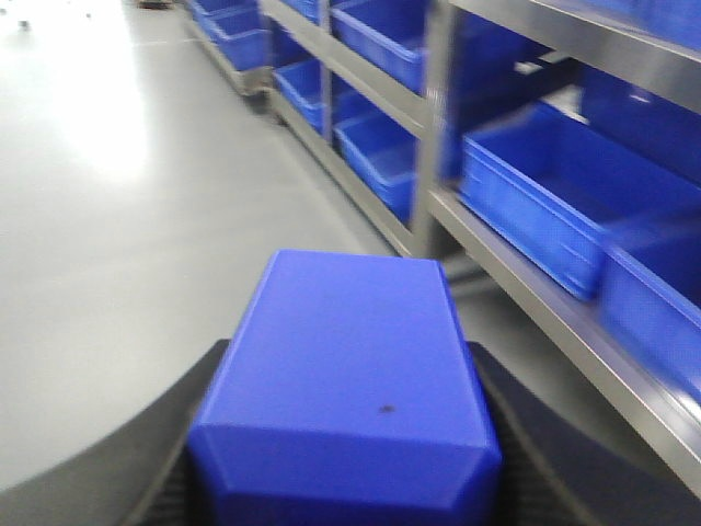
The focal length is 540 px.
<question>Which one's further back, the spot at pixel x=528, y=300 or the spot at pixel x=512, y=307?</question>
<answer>The spot at pixel x=512, y=307, by depth.</answer>
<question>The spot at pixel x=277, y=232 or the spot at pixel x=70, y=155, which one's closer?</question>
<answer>I'd say the spot at pixel x=277, y=232.</answer>
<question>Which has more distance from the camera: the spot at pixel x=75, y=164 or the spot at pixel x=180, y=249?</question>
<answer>The spot at pixel x=75, y=164 is further.</answer>
